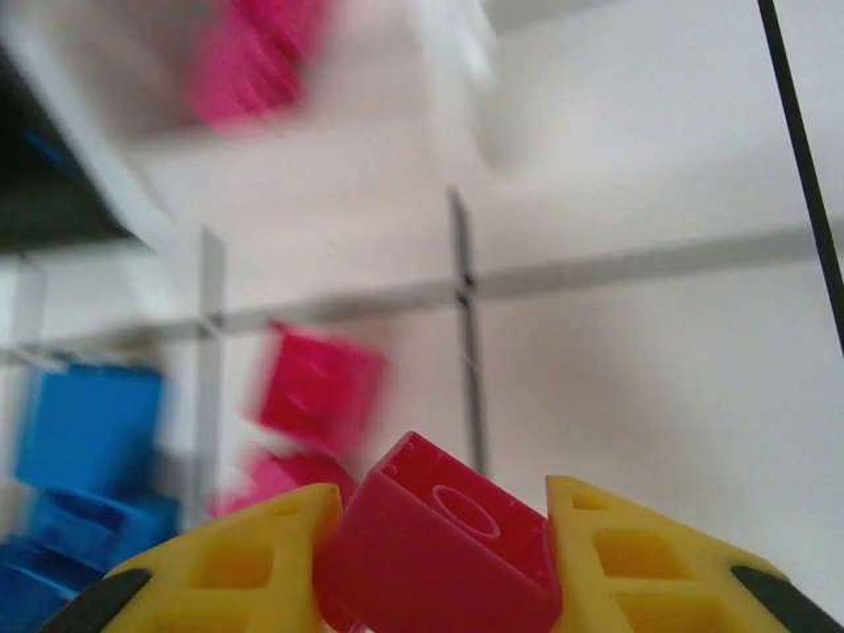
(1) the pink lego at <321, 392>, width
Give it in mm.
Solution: about 33mm
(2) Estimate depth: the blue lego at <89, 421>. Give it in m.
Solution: about 0.168m
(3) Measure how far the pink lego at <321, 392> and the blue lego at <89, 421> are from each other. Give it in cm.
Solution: about 8.0cm
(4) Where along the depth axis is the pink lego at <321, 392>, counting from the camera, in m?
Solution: about 0.154m
